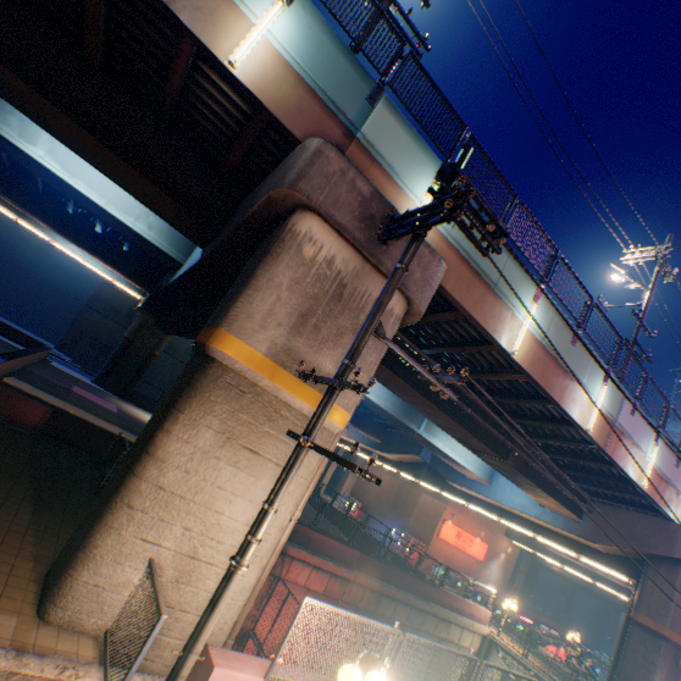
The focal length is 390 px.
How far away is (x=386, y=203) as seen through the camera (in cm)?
822

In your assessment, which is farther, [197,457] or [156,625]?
[197,457]

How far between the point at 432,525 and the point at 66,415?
3014 centimetres

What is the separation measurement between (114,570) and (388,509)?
3578cm

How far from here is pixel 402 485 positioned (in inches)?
1522

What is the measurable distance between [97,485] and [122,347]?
2460cm

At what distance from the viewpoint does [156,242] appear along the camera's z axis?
48.2 feet

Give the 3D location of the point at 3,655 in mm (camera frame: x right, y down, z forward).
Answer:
(-4023, 3756, 4441)

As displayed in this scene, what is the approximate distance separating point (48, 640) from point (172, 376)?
42.8 meters

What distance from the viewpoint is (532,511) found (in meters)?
22.3

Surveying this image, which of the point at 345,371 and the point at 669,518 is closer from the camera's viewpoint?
the point at 345,371

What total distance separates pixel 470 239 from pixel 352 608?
19.1 m

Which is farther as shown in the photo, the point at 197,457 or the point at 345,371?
the point at 197,457

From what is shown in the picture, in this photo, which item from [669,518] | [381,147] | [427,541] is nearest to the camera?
[381,147]

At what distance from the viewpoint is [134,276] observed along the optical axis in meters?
24.1

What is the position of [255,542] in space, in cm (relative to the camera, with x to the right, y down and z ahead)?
(-112, 265, 505)

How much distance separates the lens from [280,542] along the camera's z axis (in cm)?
770

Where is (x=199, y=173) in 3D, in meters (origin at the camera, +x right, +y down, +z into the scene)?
(-3.77, -4.44, 10.31)

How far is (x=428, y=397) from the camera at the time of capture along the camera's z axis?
14.8 meters

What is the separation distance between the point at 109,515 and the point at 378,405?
1575 centimetres

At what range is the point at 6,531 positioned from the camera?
6794 millimetres

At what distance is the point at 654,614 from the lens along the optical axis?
16996mm

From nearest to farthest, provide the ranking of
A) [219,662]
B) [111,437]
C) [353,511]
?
[219,662] < [111,437] < [353,511]
